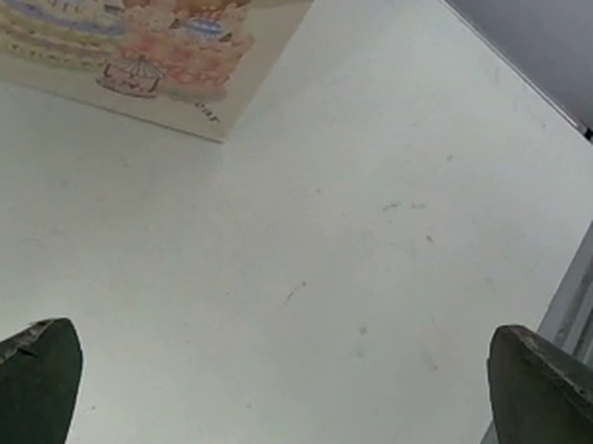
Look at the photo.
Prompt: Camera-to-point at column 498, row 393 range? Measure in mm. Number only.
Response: 142

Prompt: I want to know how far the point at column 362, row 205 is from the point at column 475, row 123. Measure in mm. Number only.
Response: 158

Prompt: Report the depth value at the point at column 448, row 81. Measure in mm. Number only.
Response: 637

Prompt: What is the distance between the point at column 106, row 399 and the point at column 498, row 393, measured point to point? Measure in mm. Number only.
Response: 289

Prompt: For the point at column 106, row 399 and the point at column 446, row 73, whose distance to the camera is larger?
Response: point at column 446, row 73

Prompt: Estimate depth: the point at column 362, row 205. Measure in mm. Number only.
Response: 530

